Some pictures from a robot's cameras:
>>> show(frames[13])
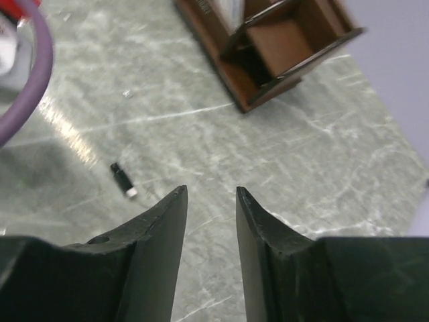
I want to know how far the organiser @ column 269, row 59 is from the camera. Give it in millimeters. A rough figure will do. 317
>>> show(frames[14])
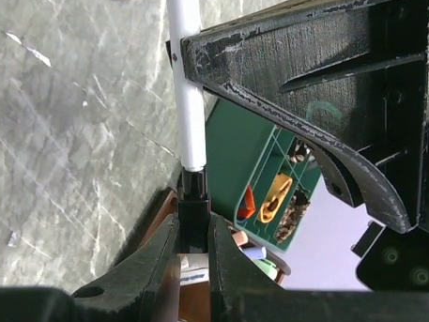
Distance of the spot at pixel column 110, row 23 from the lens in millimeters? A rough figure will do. 276
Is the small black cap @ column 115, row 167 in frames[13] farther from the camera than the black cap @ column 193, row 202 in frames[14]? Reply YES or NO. YES
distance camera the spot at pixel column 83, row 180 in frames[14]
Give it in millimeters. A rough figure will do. 302
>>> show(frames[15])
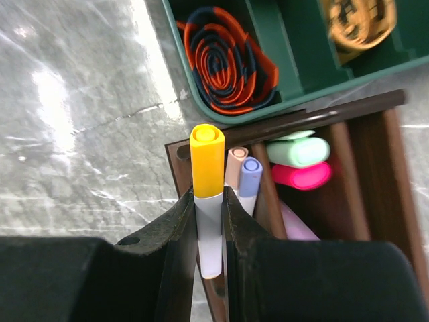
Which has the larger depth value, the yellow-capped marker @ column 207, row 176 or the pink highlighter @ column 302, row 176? pink highlighter
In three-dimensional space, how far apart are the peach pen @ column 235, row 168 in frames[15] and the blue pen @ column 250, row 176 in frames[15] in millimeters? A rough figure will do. 12
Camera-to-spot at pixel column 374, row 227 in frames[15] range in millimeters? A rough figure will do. 180
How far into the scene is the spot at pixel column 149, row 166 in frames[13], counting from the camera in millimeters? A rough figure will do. 311
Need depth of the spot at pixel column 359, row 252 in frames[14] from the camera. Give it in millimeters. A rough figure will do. 214
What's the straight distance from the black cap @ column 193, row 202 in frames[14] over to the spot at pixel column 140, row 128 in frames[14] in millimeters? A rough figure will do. 223
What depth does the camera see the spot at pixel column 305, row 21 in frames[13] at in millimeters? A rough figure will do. 338
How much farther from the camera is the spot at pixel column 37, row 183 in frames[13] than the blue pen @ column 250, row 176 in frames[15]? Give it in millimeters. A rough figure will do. 98
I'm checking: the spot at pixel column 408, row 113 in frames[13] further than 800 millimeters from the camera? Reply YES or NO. NO
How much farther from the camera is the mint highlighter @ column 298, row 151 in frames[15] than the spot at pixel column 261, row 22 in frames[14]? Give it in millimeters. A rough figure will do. 25
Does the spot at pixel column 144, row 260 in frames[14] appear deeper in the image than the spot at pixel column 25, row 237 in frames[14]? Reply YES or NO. NO
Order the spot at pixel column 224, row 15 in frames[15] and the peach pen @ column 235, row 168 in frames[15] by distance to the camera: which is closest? peach pen @ column 235, row 168 in frames[15]
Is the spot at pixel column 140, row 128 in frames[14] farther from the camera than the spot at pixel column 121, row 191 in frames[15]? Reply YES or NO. YES
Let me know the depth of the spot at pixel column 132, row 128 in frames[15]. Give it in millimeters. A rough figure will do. 254
